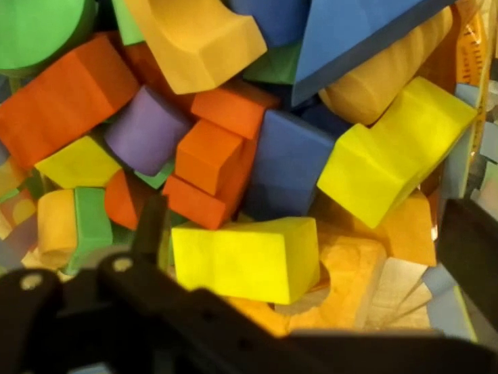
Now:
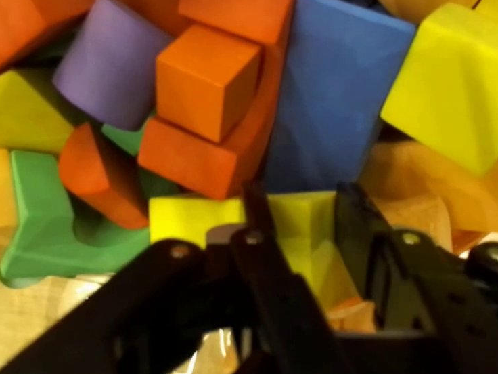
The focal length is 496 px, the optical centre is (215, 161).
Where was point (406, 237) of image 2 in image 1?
on the gripper
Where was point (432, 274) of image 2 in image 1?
on the gripper
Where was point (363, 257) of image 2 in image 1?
on the gripper
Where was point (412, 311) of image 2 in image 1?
on the gripper
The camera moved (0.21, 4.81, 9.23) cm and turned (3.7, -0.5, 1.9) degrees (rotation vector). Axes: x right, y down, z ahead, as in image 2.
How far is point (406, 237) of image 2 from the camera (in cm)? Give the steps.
Same point in image 1: it moves with the camera, so can't triangulate
Depth: about 12.7 cm
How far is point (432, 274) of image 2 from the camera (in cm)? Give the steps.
Same point in image 1: it moves with the camera, so can't triangulate
Depth: about 10.4 cm
